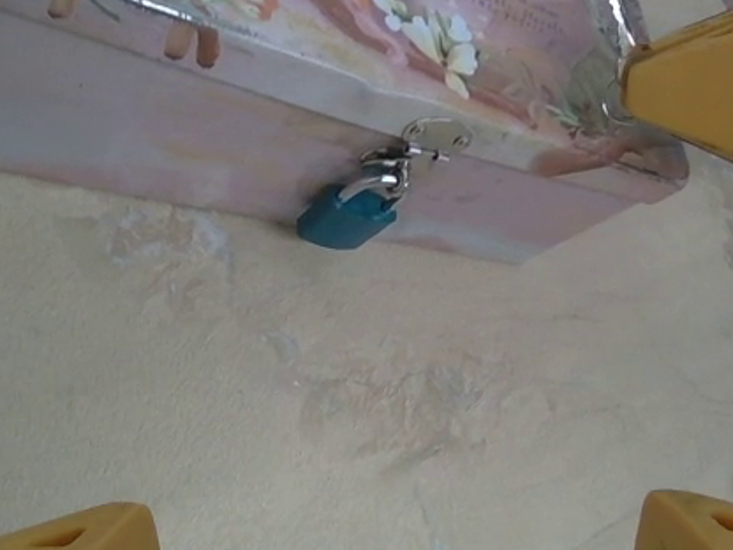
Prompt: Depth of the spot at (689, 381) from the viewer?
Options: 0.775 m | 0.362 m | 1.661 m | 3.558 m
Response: 0.362 m

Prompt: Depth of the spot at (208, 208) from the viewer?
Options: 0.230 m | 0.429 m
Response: 0.230 m

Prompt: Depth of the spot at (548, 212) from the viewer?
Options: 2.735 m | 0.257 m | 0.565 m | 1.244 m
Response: 0.257 m

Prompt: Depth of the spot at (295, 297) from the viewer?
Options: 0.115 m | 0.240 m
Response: 0.240 m

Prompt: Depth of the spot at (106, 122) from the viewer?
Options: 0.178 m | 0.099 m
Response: 0.178 m

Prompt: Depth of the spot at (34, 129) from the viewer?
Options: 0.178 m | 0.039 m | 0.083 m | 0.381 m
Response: 0.178 m

